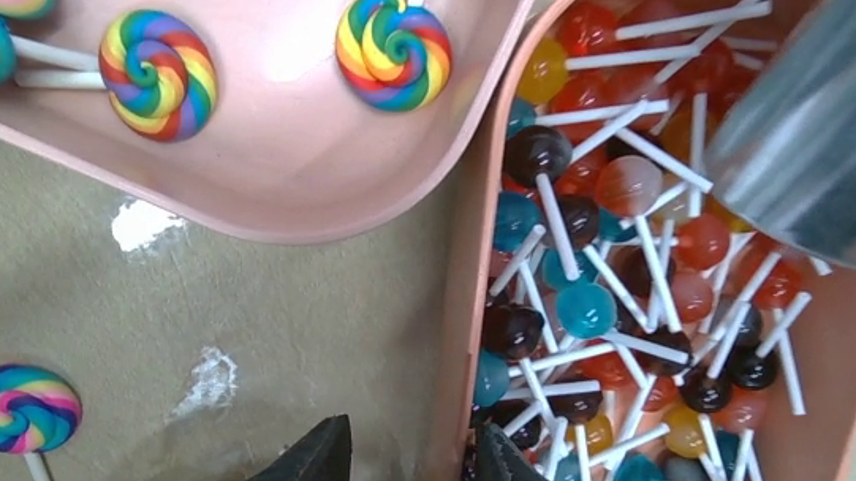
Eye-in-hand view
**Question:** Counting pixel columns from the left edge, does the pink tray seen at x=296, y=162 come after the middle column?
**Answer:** No

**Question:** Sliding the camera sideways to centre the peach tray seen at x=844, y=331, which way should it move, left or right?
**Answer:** Right

